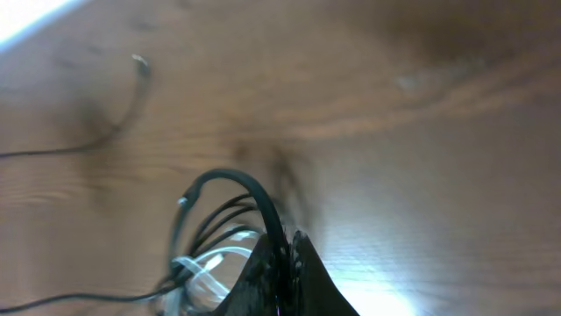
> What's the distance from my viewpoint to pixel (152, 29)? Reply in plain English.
Pixel (152, 29) appears at a camera distance of 17.0in.
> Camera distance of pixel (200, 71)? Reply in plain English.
In camera coordinates, pixel (200, 71) has a depth of 15.6in.
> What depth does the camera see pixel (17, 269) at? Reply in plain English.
Seen from the camera, pixel (17, 269) lies at a depth of 21.9in.
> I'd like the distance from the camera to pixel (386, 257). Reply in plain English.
Relative to the camera, pixel (386, 257) sits at a depth of 11.8in.
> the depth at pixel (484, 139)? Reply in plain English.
Along the camera's viewing axis, pixel (484, 139) is 10.5in out.
